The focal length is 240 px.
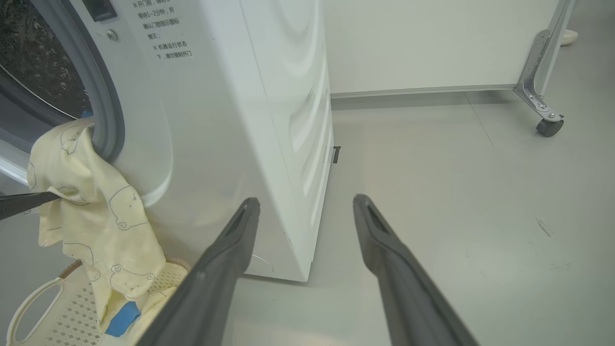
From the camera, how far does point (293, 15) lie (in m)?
0.308

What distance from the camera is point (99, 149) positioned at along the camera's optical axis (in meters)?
0.294

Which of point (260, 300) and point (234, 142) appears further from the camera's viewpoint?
point (260, 300)

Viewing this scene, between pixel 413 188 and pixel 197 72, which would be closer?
pixel 197 72

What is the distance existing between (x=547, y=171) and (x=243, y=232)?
30.04 inches

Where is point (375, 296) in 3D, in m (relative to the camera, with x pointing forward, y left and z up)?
(0.418, -0.123, -0.220)

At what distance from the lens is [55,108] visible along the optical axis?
0.380 metres

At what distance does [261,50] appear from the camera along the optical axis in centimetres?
22.3

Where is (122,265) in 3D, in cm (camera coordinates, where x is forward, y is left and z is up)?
(35.0, 28.1, -14.0)

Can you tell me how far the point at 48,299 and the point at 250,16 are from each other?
565 millimetres

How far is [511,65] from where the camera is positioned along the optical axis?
657mm

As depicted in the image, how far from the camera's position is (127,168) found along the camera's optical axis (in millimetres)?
318

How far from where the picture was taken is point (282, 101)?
0.922 feet

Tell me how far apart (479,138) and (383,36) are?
39.8 centimetres

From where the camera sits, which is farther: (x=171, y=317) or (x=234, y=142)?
(x=234, y=142)

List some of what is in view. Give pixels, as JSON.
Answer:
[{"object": "drum", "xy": [43, 63]}]

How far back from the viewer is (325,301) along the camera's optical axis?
427mm

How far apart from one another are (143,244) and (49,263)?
0.564 meters
